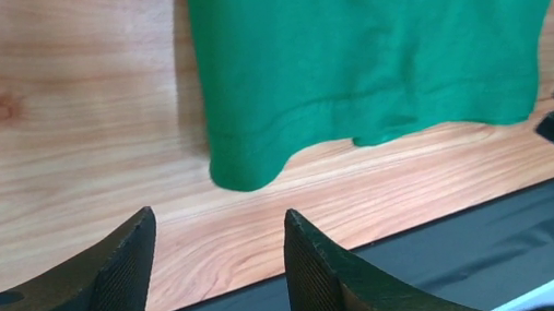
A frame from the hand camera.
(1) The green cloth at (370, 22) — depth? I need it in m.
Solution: approx. 0.178 meters
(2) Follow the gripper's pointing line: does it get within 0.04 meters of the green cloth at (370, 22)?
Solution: no
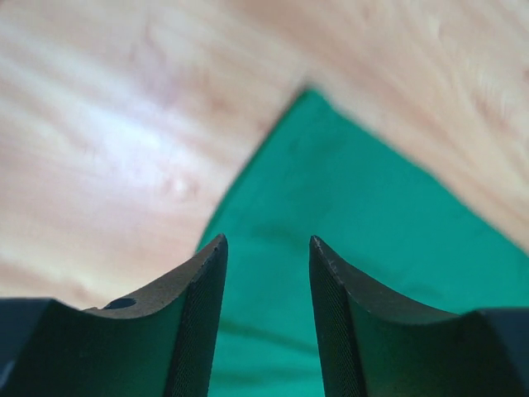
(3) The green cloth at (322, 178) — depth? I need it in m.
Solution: approx. 0.247 meters
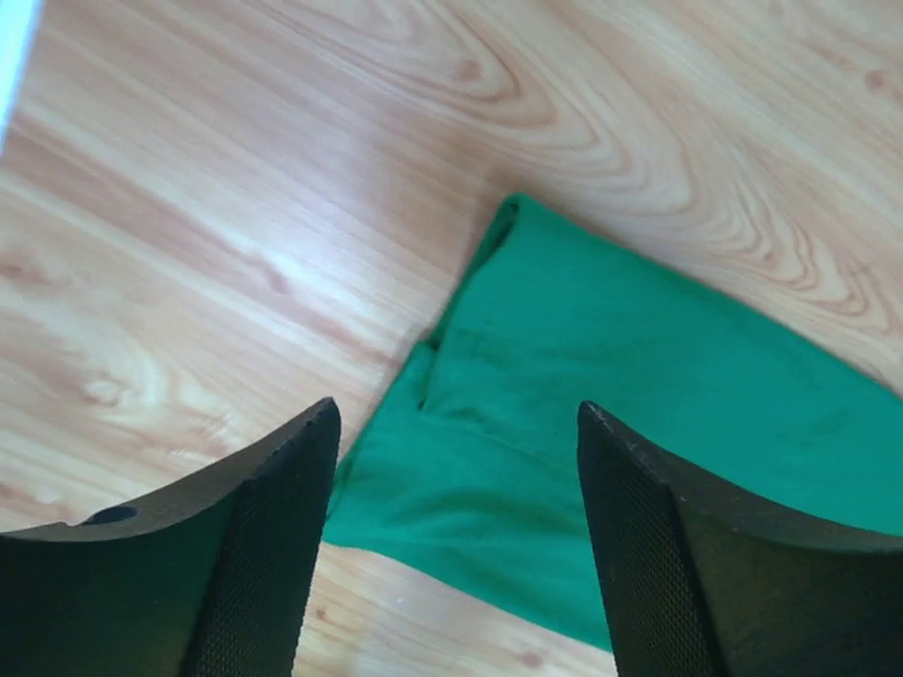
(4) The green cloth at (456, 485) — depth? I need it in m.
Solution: approx. 0.272 meters
